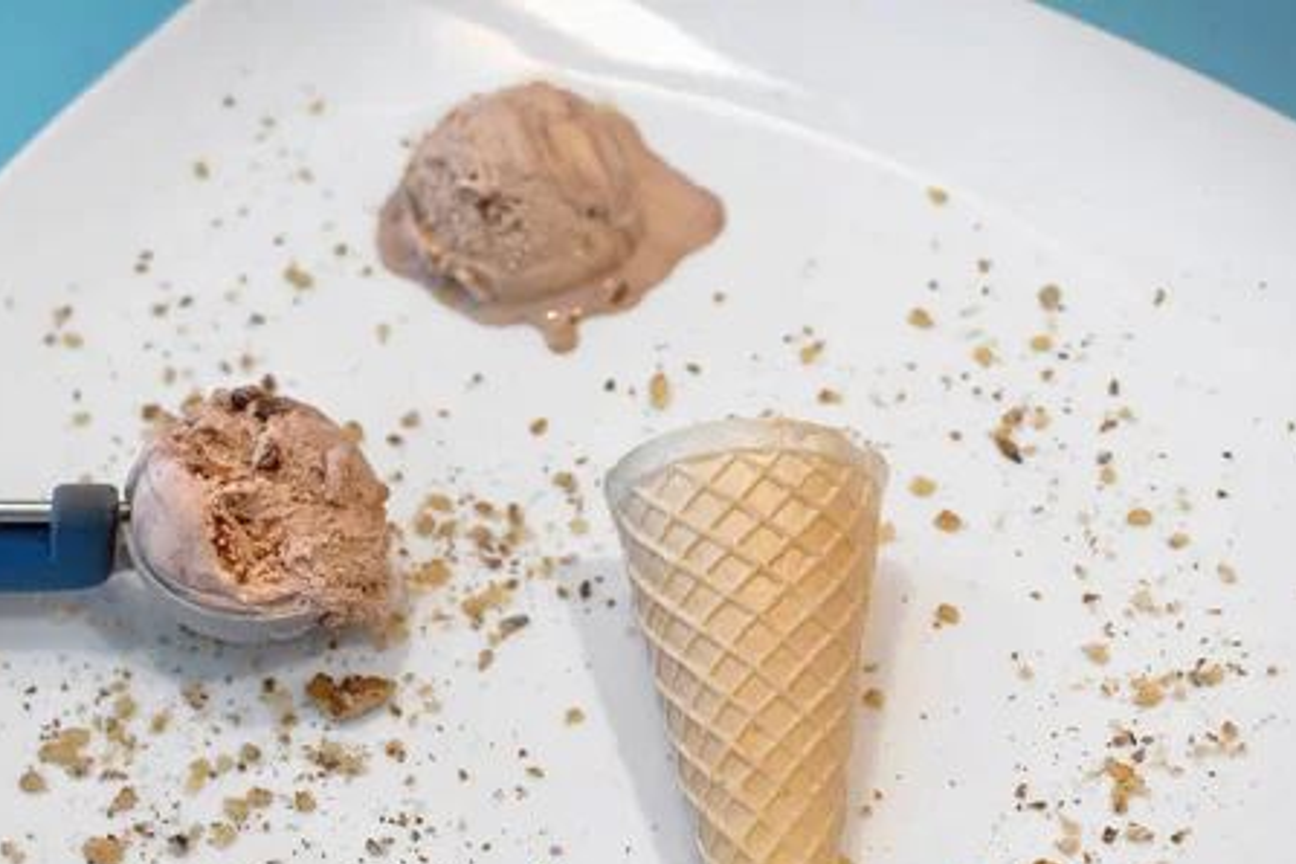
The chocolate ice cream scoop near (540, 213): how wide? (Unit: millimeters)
That'd be about 66 millimeters.
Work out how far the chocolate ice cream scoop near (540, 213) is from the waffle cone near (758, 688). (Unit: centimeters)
Best guess: 11.3 centimeters.
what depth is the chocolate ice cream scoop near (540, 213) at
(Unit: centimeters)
Estimated at 46.4 centimeters.
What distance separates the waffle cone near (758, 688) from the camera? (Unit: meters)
The camera is 0.402 meters from the waffle cone near (758, 688).
